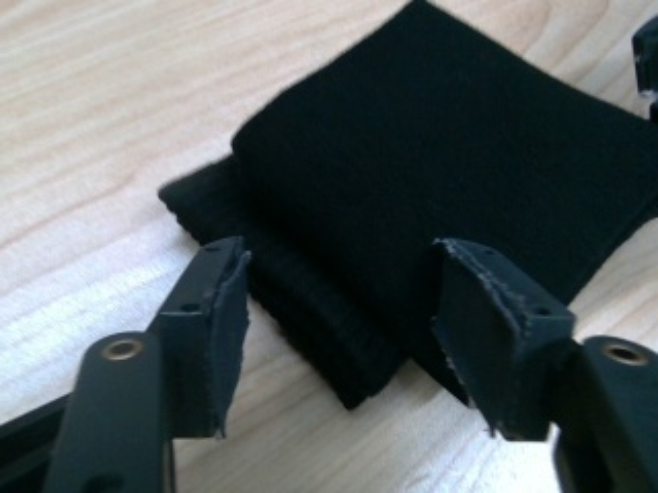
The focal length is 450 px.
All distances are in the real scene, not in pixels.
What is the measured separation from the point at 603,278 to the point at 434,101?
8.2cm

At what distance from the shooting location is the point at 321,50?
165 millimetres

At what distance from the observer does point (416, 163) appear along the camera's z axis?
0.101 metres

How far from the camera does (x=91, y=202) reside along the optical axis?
129mm

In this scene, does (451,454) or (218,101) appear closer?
(451,454)

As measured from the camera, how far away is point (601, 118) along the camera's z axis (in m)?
0.116

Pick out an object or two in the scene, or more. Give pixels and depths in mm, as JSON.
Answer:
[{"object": "cloth", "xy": [461, 163], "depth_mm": 102}]

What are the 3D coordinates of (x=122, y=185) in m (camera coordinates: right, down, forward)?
(-0.063, -0.019, 0.132)

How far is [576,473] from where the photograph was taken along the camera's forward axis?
0.063m

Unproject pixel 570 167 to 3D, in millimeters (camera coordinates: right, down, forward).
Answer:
(60, -20, 115)

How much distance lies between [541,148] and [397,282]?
2.04 inches

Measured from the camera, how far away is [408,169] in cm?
10.1

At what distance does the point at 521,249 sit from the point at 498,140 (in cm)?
2.6

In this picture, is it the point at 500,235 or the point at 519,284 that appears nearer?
the point at 519,284

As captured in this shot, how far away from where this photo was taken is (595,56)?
0.183 m

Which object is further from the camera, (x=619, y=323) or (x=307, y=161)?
(x=619, y=323)

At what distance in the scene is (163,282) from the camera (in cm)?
12.2

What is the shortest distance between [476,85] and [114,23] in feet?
0.428
